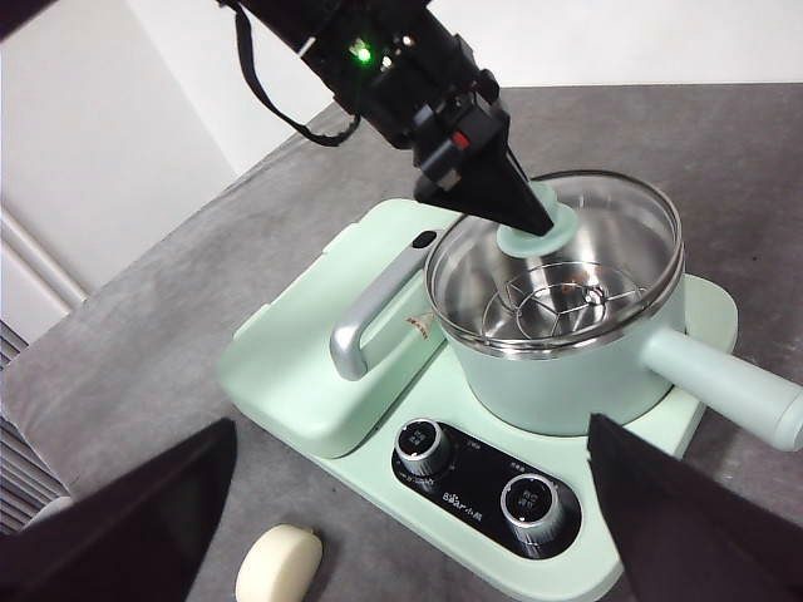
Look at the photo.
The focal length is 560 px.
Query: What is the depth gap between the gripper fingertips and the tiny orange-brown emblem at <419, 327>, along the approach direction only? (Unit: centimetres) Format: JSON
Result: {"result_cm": 29.3}
